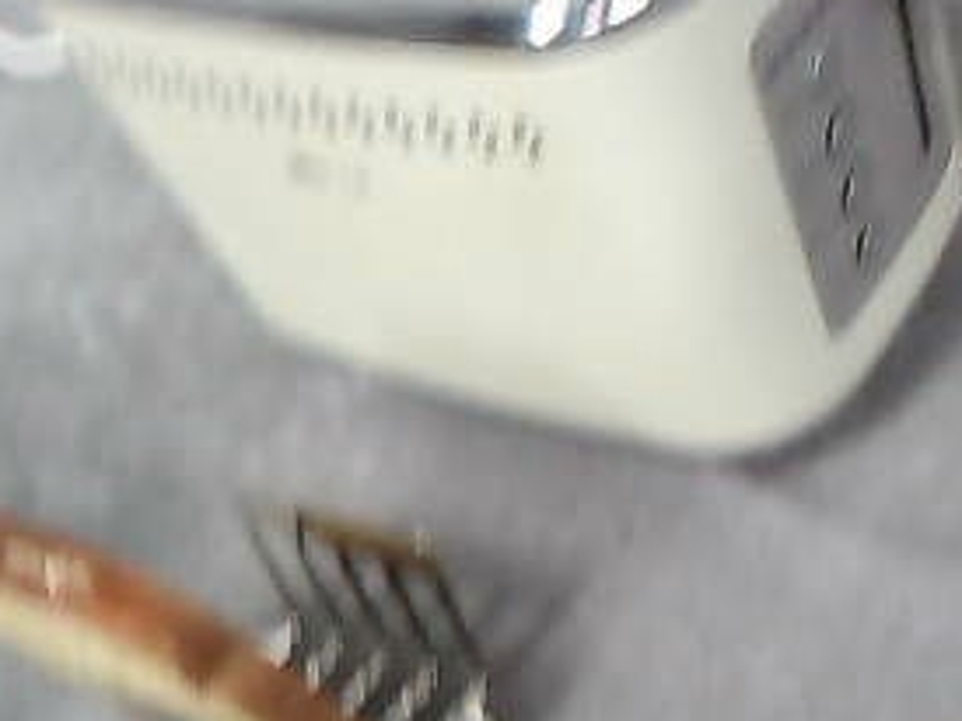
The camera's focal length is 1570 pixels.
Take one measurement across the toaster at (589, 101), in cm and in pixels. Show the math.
True size ≈ 25.3 cm
Edges: (103, 101), (956, 101)
Apparent size = 956 - 103 = 853 px
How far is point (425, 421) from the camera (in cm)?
54.8
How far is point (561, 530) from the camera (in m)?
0.501
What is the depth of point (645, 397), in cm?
46.0
